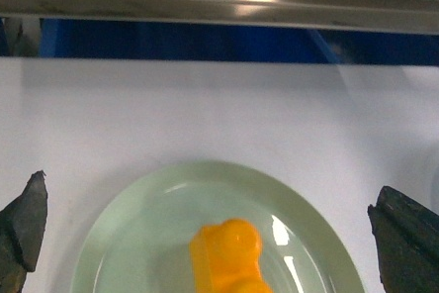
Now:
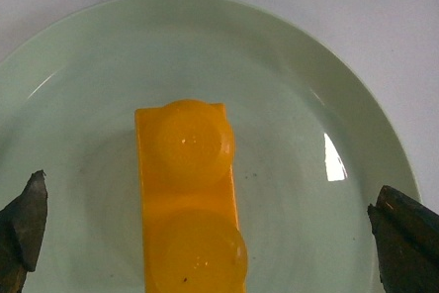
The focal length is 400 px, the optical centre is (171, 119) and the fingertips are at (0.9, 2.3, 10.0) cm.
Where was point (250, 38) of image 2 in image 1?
[252, 187]
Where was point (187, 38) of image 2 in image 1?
[214, 187]
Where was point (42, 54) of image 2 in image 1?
[131, 196]
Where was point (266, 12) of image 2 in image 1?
[261, 172]
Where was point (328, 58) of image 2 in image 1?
[298, 199]
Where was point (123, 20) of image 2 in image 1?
[178, 176]
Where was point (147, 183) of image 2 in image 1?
[213, 267]
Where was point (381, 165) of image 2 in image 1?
[338, 265]
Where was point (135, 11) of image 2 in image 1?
[186, 171]
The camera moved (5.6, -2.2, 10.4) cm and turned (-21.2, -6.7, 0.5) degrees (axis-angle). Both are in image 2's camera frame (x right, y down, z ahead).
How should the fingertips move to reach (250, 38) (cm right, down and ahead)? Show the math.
Match in image 1: (252, 187)
Lens distortion: small
Without the rotation = (252, 187) rotated by (21.2, 6.7, -0.5) degrees = (303, 36)
Shift in x = 303 - 250 = 53 px
Pixels from centre = 303 - 171 = 132 px
Depth = (focal length · move right - pixels from centre · move ahead) / shift = (400 · 5.6 - 132 · 10.4) / 53 = (2240 - 1372.8) / 53 = 867.2 / 53 = 16.4 cm
Right of the camera = (x - centre x) · depth / focal length = (250 - 171) · 16.4 / 400 = 3.2 cm
Down from the camera = (y - centre y) · depth / focal length = (38 - 119) · 16.4 / 400 = -3.3 cm
From the fingertips = (right, down, depth) - fingertips = (3.2, -3.3, 16.4) - (0.9, 2.3, 10.0) = (2.3, -5.6, 6.4) cm
Between the fingers? no
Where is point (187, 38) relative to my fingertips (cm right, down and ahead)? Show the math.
Match in image 1: (214, 187)
Lens distortion: small
Without the rotation = (214, 187) rotated by (21.2, 6.7, -0.5) degrees = (263, 36)
Shift in x = 263 - 187 = 76 px
Pixels from centre = 263 - 171 = 92 px
Depth = (focal length · move right - pixels from centre · move ahead) / shift = (400 · 5.6 - 92 · 10.4) / 76 = (2240 - 956.8) / 76 = 1283.2 / 76 = 16.9 cm
Right of the camera = (x - centre x) · depth / focal length = (187 - 171) · 16.9 / 400 = 0.7 cm
Down from the camera = (y - centre y) · depth / focal length = (38 - 119) · 16.9 / 400 = -3.4 cm
From the fingertips = (right, down, depth) - fingertips = (0.7, -3.4, 16.9) - (0.9, 2.3, 10.0) = (-0.2, -5.7, 6.9) cm
Between the fingers? no
